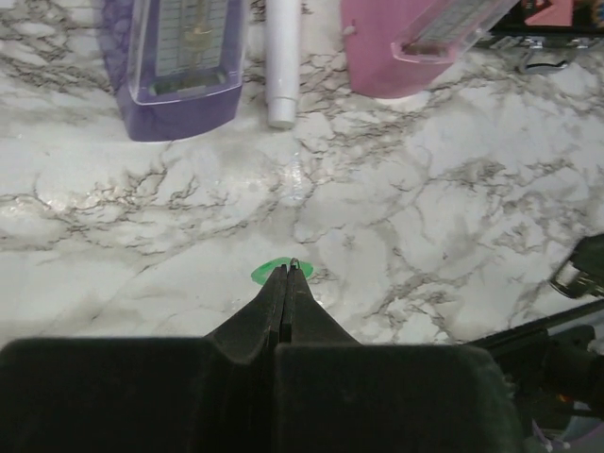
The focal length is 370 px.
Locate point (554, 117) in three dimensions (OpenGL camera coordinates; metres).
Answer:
(0.357, 0.162, -0.522)

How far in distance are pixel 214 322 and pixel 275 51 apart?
24.5 centimetres

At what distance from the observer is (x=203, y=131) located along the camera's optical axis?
1.057 ft

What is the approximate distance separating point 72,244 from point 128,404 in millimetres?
304

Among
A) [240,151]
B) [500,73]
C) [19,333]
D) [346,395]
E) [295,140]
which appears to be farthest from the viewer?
[500,73]

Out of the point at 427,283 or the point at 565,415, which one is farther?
the point at 565,415

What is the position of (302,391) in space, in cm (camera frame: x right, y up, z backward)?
(0.0, -1.3, -3.1)

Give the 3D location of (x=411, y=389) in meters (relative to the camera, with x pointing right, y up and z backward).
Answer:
(0.009, -0.013, -0.031)

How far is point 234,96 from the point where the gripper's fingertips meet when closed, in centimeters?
19.2

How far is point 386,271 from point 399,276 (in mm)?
18

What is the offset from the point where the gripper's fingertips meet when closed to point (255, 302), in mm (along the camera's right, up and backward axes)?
(-8, -2, 43)

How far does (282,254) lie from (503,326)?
1.035 ft

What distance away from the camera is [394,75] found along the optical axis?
0.36m

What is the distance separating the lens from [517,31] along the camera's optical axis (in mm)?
443

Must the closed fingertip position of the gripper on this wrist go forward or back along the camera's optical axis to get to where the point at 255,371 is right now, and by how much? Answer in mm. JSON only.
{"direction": "back", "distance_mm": 99}

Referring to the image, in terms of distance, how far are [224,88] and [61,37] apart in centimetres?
14.0

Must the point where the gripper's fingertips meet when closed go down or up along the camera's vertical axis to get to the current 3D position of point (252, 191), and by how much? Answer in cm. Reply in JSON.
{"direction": "up", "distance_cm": 5.6}

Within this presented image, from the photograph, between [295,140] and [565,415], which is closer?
[295,140]

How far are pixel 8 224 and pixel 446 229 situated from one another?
42.0 cm

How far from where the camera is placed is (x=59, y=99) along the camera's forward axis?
11.14 inches

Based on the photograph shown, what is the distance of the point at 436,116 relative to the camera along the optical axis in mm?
433

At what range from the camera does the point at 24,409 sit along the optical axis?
30 millimetres

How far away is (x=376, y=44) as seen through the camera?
34.6 centimetres

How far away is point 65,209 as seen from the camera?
283mm

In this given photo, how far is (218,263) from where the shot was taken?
32.8 centimetres

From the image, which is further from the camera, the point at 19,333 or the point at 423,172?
the point at 423,172

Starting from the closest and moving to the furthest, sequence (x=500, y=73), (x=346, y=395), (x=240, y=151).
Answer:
(x=346, y=395), (x=240, y=151), (x=500, y=73)
